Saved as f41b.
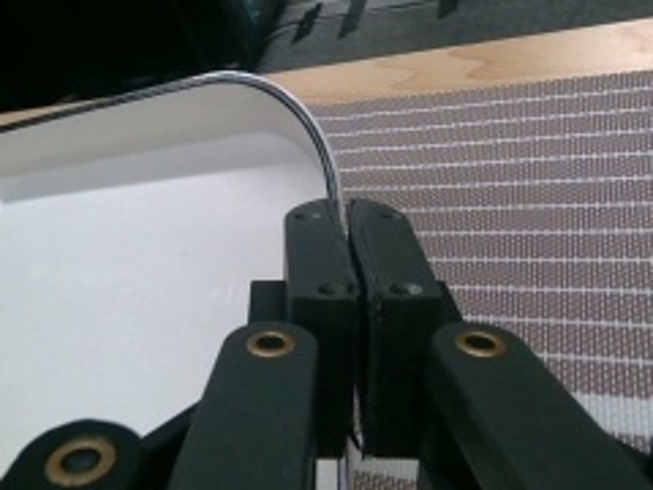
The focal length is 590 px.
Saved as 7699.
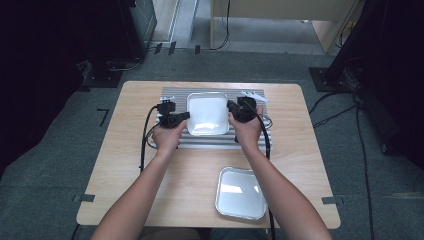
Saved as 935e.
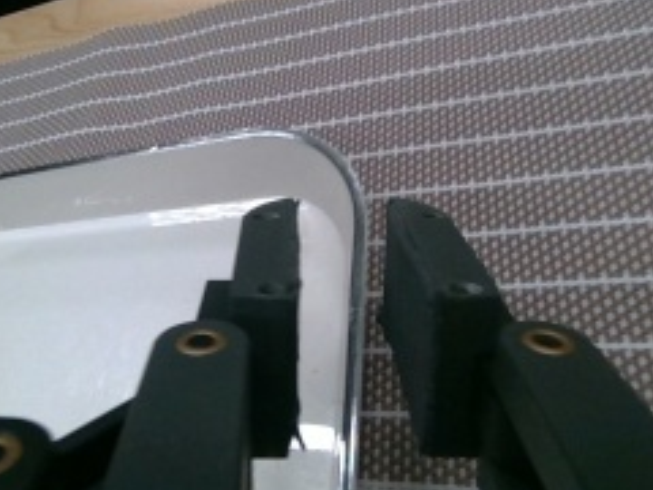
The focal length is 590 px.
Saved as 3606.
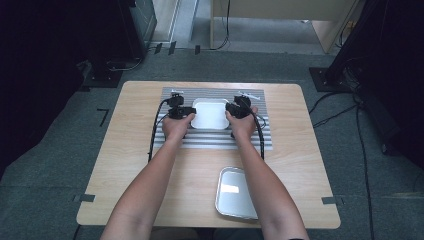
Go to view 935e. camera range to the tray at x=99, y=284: 15.8 centimetres
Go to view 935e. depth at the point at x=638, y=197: 12.2 centimetres
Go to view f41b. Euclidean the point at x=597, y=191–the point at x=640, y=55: 8.3 centimetres
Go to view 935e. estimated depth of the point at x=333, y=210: 13.0 centimetres
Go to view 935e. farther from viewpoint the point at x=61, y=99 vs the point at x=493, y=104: The point at x=61, y=99
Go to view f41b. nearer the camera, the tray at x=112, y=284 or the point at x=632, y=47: The tray at x=112, y=284
